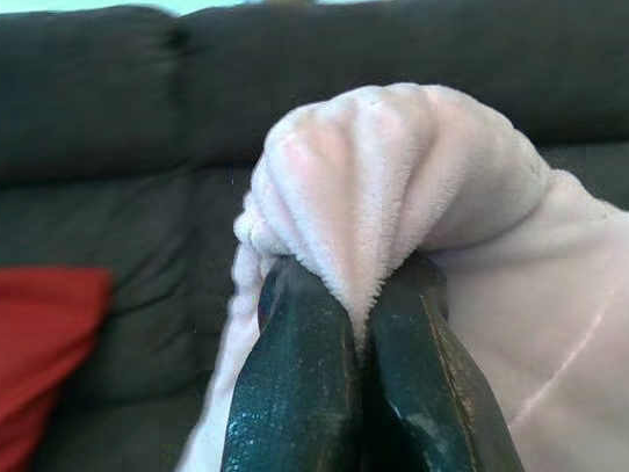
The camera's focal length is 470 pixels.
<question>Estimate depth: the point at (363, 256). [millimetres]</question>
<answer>Approx. 74 millimetres</answer>
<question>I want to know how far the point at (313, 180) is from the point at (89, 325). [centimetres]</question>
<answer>Approx. 60.6 centimetres</answer>
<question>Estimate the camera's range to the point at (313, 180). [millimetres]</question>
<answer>Approx. 83 millimetres</answer>
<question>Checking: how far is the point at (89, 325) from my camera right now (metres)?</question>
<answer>Approx. 0.600 metres</answer>
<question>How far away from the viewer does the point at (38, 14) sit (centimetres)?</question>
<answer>Approx. 66.5 centimetres</answer>
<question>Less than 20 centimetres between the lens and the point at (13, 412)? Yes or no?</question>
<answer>No</answer>
